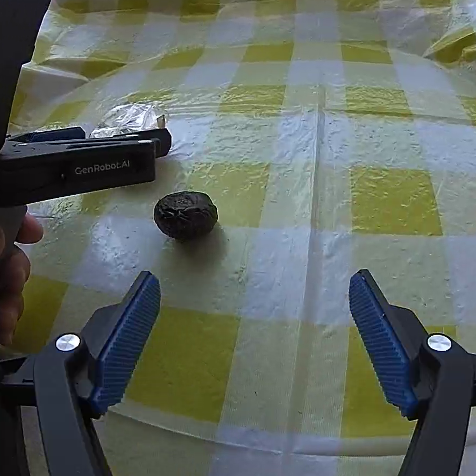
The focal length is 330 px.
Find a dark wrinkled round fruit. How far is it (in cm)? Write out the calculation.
Location: (184, 216)
Endpoints: (154, 216), (217, 216)
Apparent size = 217 - 154 = 63 px
True size: about 3.6 cm
Depth = focal length * true size / apparent size = 330 * 3.6 / 63 = 18.9 cm
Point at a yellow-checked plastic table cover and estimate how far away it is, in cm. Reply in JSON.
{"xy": [453, 114], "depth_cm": 25.1}
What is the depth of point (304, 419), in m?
0.121
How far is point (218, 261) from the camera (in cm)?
18.3
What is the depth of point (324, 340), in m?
0.146
